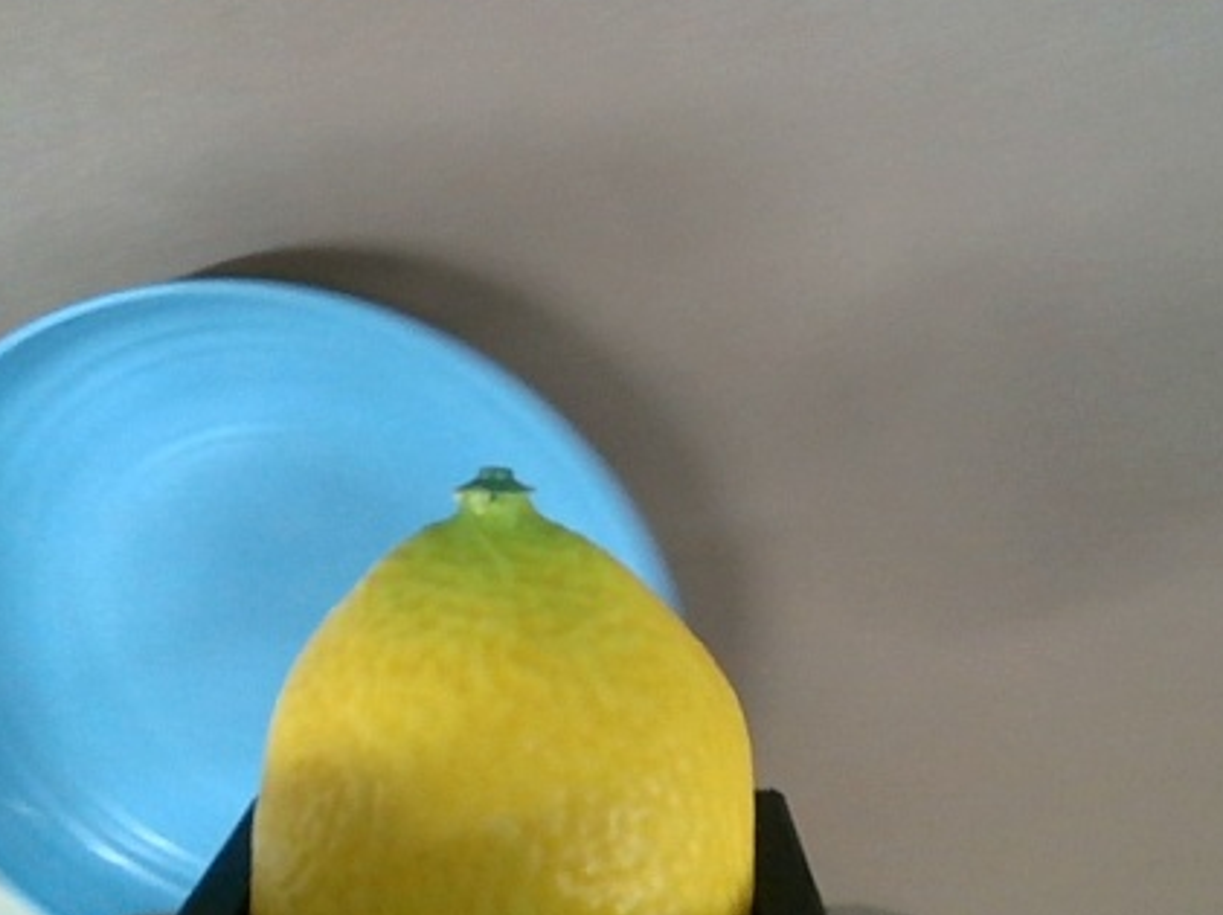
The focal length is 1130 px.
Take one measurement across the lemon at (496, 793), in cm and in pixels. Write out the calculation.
True size ≈ 5.9 cm
Opposite edges: (259, 793), (753, 793)
Size in pixels = 753 - 259 = 494 px
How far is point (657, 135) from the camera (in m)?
0.24
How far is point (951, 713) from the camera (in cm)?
27.5
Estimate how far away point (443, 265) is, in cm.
25.4
